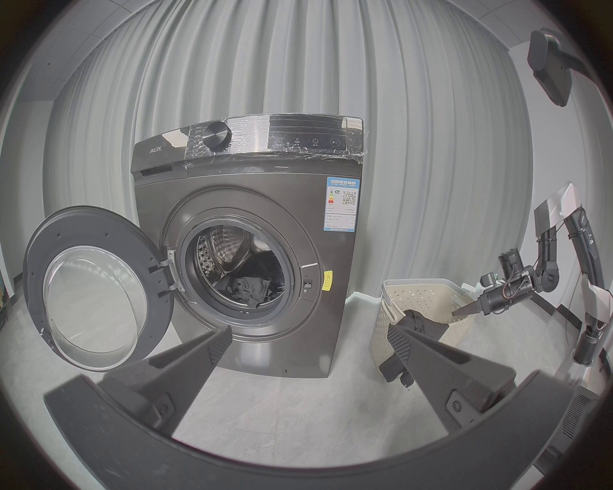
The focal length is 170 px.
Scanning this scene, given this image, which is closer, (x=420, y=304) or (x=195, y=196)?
(x=195, y=196)

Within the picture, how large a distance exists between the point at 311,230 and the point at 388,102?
950mm

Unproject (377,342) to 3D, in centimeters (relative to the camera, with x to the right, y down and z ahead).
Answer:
(30.4, 42.0, 61.2)

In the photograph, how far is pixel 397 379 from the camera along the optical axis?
0.52 metres

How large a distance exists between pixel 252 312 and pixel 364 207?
763 millimetres

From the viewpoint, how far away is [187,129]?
0.28 m

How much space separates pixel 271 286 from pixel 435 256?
1.07 m

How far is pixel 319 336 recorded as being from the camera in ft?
1.50

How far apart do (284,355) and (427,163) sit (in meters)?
1.17

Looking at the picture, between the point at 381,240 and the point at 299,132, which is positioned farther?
the point at 381,240

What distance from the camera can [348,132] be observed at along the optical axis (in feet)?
0.92

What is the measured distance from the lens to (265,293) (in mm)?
603

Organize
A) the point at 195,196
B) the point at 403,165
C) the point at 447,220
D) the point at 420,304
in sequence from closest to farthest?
1. the point at 195,196
2. the point at 420,304
3. the point at 403,165
4. the point at 447,220

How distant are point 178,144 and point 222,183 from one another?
15.4cm

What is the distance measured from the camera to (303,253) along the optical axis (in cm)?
37.8

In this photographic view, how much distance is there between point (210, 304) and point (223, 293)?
11.6 centimetres

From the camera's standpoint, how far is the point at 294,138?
0.29 meters

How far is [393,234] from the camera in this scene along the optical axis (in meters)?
0.91

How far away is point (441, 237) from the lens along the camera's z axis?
0.93 metres

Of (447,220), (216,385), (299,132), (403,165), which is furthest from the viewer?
(447,220)

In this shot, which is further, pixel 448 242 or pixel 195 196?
pixel 448 242

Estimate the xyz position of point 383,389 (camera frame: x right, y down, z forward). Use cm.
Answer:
(30.8, 58.0, 49.1)

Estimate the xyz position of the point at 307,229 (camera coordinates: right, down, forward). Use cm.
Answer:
(0.4, -3.2, 35.2)
